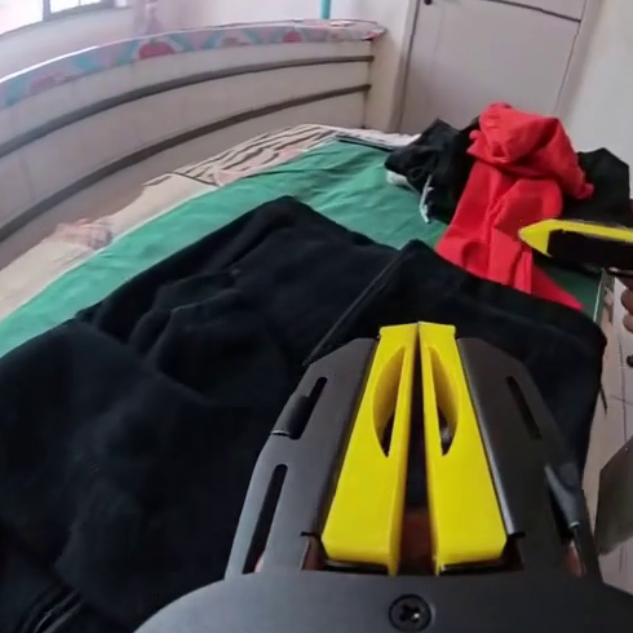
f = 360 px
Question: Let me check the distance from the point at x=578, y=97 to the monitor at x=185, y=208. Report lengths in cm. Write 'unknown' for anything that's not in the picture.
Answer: unknown

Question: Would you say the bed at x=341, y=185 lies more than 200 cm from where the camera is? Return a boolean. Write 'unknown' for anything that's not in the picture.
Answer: False

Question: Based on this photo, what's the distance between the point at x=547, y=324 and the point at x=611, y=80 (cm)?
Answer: 237.8 cm

